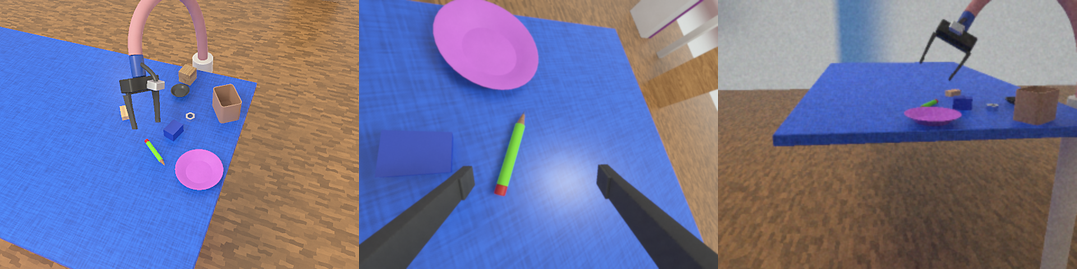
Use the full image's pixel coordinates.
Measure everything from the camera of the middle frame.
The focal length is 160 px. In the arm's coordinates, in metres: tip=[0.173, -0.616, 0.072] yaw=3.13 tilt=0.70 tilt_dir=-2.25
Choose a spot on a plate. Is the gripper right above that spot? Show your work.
Plate: at (485, 43)
Going straight down, the gripper lands at: (504, 175)
Error right in the image ≈ -0.037 m
Error up in the image ≈ 0.206 m
Image right, in the arm's axes = (cos(yaw), sin(yaw)) = (cos(3.13), sin(3.13)) = (-1.000, 0.012)
Image up, in the arm's axes = (-sin(yaw), cos(yaw)) = (-0.012, -1.000)
Move = error right × image right + error up × image up = -0.037 × (-1.000, 0.012) + 0.206 × (-0.012, -1.000) = (0.035, -0.206) m
Goal = tip + move = (0.173, -0.616) + (0.035, -0.206) = (0.208, -0.822) m
Distance to move = √(0.035² + (-0.206)²) = 0.209 m
Lined up (within 0.02 m)? 0.209 ≥ 0.02, so no
